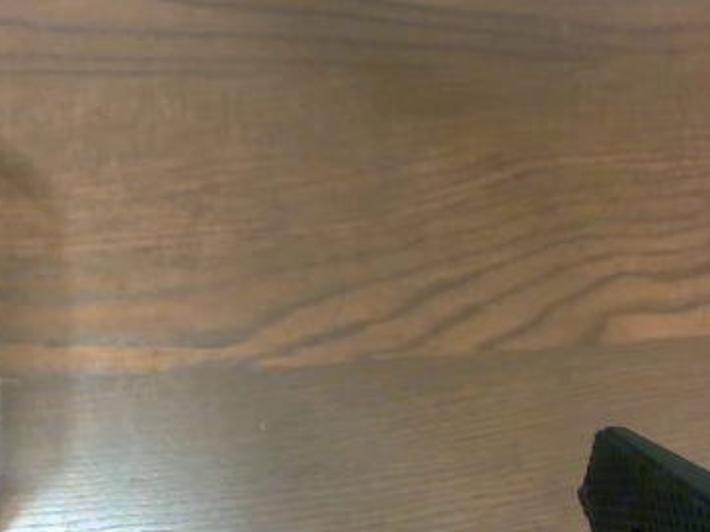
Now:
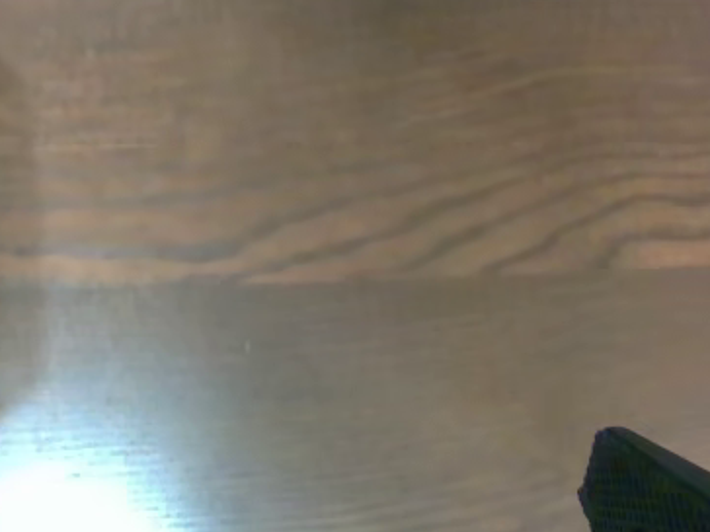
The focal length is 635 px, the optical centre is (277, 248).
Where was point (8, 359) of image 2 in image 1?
[40, 444]
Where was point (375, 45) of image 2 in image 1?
[369, 146]
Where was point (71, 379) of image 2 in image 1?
[97, 461]
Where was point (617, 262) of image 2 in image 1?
[604, 335]
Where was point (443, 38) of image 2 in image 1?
[430, 137]
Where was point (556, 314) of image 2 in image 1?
[551, 387]
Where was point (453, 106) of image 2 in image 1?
[442, 197]
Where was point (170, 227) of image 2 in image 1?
[188, 316]
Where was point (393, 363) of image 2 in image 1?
[398, 438]
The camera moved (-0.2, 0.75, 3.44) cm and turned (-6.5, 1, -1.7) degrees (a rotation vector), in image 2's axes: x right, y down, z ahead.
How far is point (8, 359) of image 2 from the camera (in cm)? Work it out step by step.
Match in image 1: (40, 444)
Lens distortion: small
With the camera's turn undone = (40, 444) rotated by (6.5, -1, 1.7) degrees = (29, 361)
Shift in x = 29 − 8 = 21 px
Pixels from centre = 29 − 277 = -248 px
Depth = (focal length × move right − pixels from centre × move ahead) / shift = (635 × (-0.2) − (-248) × 3.44) / 21 = (-127 − (-853.12)) / 21 = 726.12 / 21 = 34.6 cm
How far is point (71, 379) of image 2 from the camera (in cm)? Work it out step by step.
Match in image 1: (97, 461)
Lens distortion: small
With the camera's turn undone = (97, 461) rotated by (6.5, -1, 1.7) degrees = (86, 379)
Shift in x = 86 − 71 = 15 px
Pixels from centre = 86 − 277 = -191 px
Depth = (focal length × move right − pixels from centre × move ahead) / shift = (635 × (-0.2) − (-191) × 3.44) / 15 = (-127 − (-657.04)) / 15 = 530.04 / 15 = 35.3 cm
